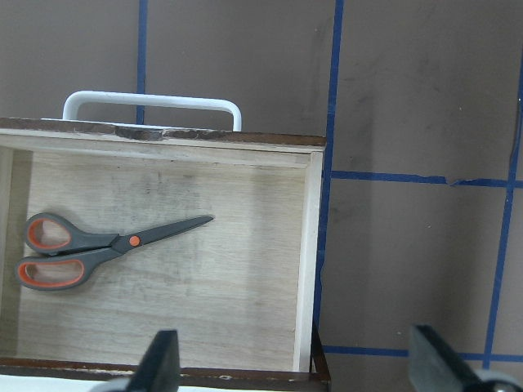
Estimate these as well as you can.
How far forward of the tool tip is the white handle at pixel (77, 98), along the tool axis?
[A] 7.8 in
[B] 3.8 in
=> [A] 7.8 in
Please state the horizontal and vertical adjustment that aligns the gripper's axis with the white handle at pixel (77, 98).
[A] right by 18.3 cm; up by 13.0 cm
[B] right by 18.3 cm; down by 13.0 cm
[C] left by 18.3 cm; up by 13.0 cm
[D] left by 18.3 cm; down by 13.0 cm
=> [C] left by 18.3 cm; up by 13.0 cm
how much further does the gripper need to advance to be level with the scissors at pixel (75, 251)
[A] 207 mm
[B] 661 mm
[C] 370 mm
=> [A] 207 mm
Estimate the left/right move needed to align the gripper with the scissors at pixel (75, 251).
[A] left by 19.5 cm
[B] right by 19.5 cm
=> [A] left by 19.5 cm
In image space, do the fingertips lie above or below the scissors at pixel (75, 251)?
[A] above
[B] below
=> [B] below
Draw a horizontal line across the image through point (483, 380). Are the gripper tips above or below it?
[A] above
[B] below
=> [A] above
